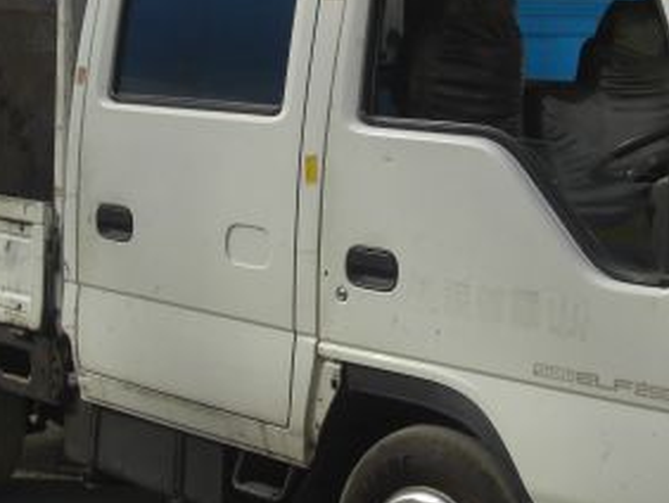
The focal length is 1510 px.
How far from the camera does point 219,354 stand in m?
4.61

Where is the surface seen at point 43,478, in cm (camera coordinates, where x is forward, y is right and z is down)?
(670, -126, 98)

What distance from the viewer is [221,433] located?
466cm

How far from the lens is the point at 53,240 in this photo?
16.9 feet

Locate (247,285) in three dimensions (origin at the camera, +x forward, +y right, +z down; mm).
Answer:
(4484, -254, 101)

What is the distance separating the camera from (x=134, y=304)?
4.86 metres

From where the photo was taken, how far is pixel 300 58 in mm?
4313

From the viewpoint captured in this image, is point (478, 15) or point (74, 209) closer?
point (478, 15)

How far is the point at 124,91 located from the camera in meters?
4.91

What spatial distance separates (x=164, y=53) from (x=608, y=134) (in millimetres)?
1568

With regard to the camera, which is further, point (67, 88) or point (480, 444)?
point (67, 88)

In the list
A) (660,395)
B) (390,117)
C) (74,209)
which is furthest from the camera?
(74,209)

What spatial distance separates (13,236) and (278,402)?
4.63 feet

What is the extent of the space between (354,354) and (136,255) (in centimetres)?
97

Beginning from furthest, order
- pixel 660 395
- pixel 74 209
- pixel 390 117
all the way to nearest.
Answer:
pixel 74 209
pixel 390 117
pixel 660 395

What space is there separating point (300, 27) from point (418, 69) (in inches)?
15.4

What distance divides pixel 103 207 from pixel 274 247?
795 millimetres

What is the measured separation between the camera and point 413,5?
4184mm

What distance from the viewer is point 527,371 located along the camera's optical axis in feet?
12.4

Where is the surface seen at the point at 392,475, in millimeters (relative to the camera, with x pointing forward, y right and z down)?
(4151, 160, 614)

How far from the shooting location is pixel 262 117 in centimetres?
442

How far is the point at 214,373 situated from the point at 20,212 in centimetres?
109
